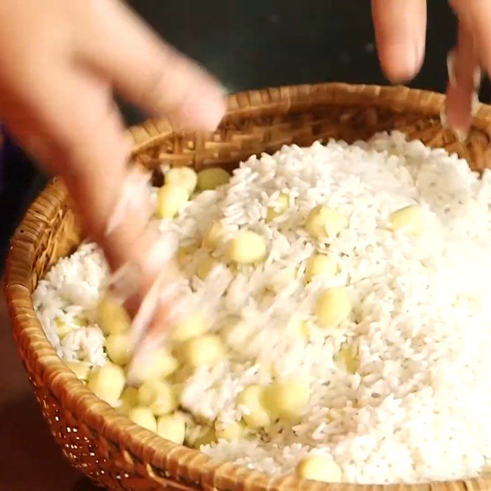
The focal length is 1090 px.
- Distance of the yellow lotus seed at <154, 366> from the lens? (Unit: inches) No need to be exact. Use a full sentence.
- Along the camera's viewing axis, the yellow lotus seed at <154, 366> is 13 in out.
